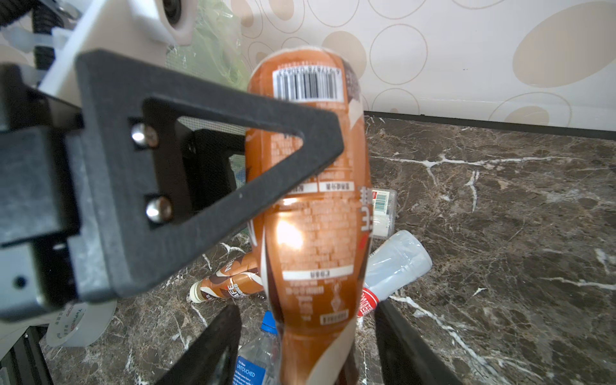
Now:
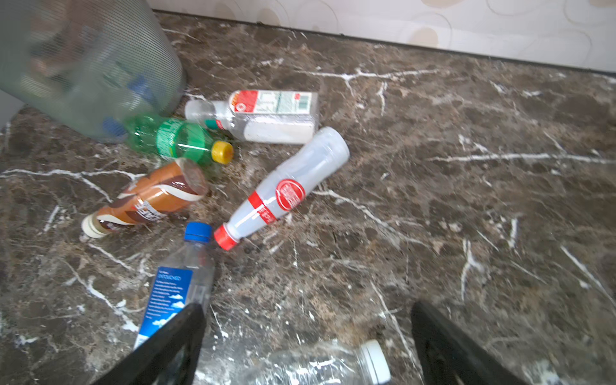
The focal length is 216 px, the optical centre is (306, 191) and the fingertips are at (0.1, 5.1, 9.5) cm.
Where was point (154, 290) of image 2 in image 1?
[233, 380]
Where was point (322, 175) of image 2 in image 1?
[399, 284]
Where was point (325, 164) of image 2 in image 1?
[403, 275]
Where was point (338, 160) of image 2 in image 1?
[418, 270]
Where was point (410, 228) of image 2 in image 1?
[521, 376]
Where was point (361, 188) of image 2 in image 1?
[447, 302]
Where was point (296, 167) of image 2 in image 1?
[370, 273]
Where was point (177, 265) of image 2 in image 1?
[253, 359]
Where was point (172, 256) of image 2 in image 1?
[249, 346]
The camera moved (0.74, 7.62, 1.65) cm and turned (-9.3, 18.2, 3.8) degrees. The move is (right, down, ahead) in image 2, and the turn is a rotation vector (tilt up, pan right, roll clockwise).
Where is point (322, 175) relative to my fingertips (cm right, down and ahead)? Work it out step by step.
Match in image 1: (399, 284)
Lens distortion: small, but non-square pixels can throw off triangulation
Depth ≈ 28.1 cm
Right of the camera = (x - centre x) · depth / focal length = (322 - 306) · 28.1 / 216 = 2.1 cm
Down from the camera = (y - centre y) · depth / focal length = (175 - 191) · 28.1 / 216 = -2.1 cm
Offset = (right, down, depth) - fingertips = (2.1, -2.1, 28.1) - (0.1, 5.1, 9.5) = (2.0, -7.2, 18.6) cm
Between the fingers? no
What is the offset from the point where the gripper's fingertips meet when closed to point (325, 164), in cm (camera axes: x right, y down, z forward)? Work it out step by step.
Match in image 1: (403, 275)
Lens distortion: small, but non-square pixels can throw off triangulation
Depth ≈ 27.8 cm
Right of the camera ≈ 2.5 cm
Down from the camera ≈ -3.2 cm
Offset = (right, down, depth) - fingertips = (2.5, -3.2, 27.8) - (0.1, 5.1, 9.5) = (2.4, -8.3, 18.3) cm
Between the fingers? no
